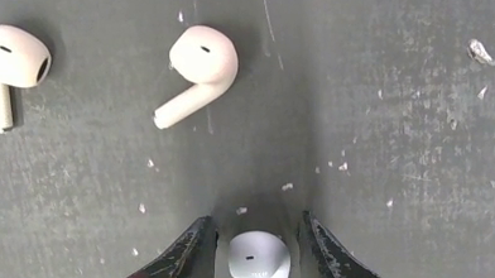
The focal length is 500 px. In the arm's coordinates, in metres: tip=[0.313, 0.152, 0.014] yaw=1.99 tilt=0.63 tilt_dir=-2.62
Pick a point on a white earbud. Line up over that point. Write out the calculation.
White earbud: at (258, 253)
Spot straight below the gripper: (257, 226)
Gap right in the image ≈ 0.001 m
Gap up in the image ≈ -0.007 m
Image right, in the arm's axes = (cos(yaw), sin(yaw)) = (cos(1.99), sin(1.99)) = (-0.407, 0.913)
Image up, in the arm's axes = (-sin(yaw), cos(yaw)) = (-0.913, -0.407)
Move = gap right × image right + gap up × image up = 0.001 × (-0.407, 0.913) + (-0.007) × (-0.913, -0.407) = (0.006, 0.004) m
New position = tip + move = (0.313, 0.152) + (0.006, 0.004) = (0.319, 0.156) m
Distance to move = √(0.006² + 0.004²) = 0.007 m
Lined up already (within 0.02 m)? 0.007 < 0.02, so yes
